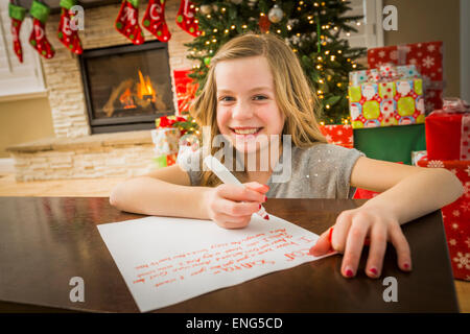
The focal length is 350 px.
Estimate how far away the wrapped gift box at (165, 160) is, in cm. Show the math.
Opposite edges: (155, 162), (176, 158)
Real span ≈ 16.6 cm
Span in the image = sqrt((176 - 155)^2 + (162 - 158)^2) = 21 px
Distance = focal length * real span / span in the image = 350 * 16.6 / 21 = 276.7 cm
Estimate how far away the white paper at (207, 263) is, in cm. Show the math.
Opposite edges: (117, 268), (318, 236)
Real span ≈ 22.7 cm
Span in the image = sqrt((318 - 117)^2 + (268 - 236)^2) = 204 px
Distance = focal length * real span / span in the image = 350 * 22.7 / 204 = 38.9 cm
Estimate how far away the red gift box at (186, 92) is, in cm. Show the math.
Opposite edges: (182, 69), (185, 113)
Real span ≈ 35.6 cm
Span in the image = sqrt((185 - 182)^2 + (113 - 69)^2) = 44 px
Distance = focal length * real span / span in the image = 350 * 35.6 / 44 = 283.2 cm
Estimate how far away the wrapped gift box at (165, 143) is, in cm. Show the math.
Opposite edges: (151, 136), (180, 136)
Real span ≈ 21.9 cm
Span in the image = 180 - 151 = 29 px
Distance = focal length * real span / span in the image = 350 * 21.9 / 29 = 264.3 cm
